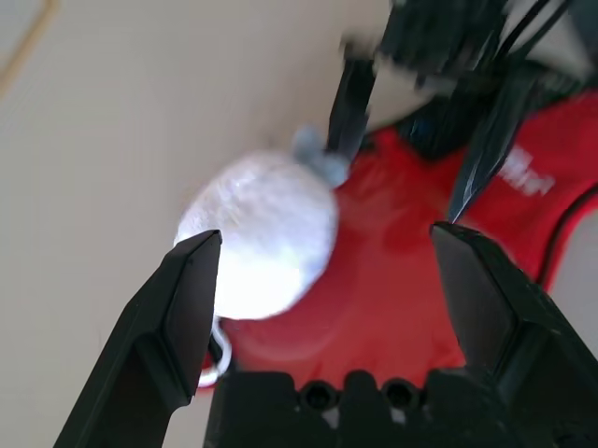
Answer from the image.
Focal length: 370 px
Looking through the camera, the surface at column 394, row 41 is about 19.5 centimeters away.
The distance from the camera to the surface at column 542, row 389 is 7.0 centimeters.
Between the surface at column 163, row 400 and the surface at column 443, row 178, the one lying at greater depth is the surface at column 443, row 178.
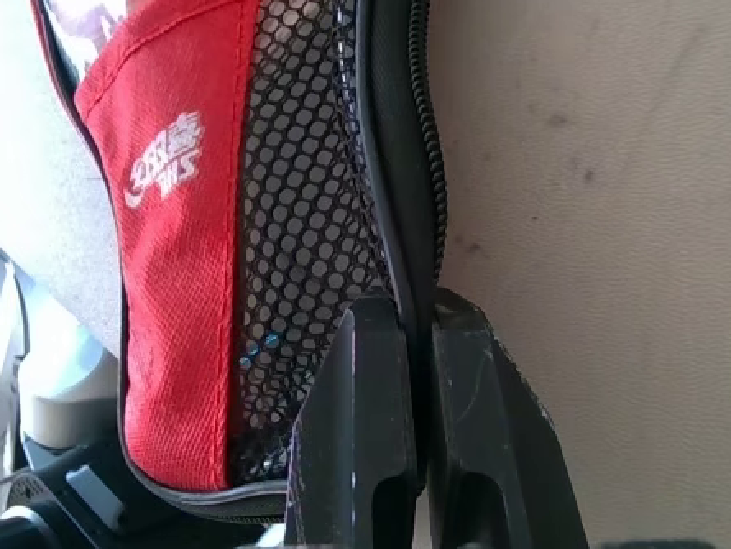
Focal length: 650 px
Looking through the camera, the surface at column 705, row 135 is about 13.4 centimeters away.
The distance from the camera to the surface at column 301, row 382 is 13.8 centimeters.
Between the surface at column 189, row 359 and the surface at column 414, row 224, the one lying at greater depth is the surface at column 189, row 359.
